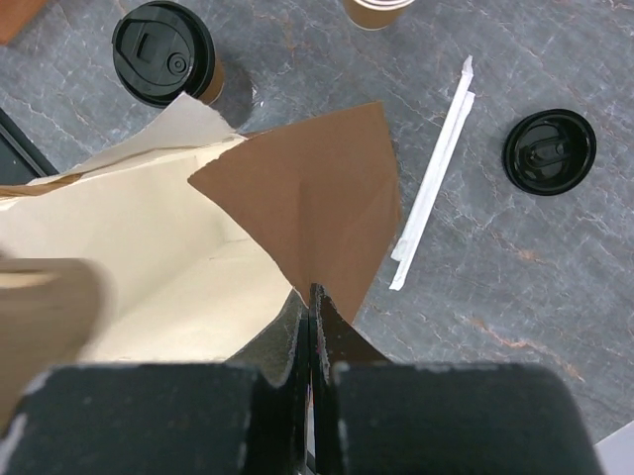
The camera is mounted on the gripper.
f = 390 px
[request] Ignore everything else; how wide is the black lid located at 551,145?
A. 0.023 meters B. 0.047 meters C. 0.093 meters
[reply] C.
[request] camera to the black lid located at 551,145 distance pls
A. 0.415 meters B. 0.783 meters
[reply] A.
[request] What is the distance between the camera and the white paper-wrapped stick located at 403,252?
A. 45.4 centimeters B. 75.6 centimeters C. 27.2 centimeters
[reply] A.
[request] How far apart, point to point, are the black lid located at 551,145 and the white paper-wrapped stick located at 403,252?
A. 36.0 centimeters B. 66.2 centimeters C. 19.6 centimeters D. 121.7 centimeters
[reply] C.
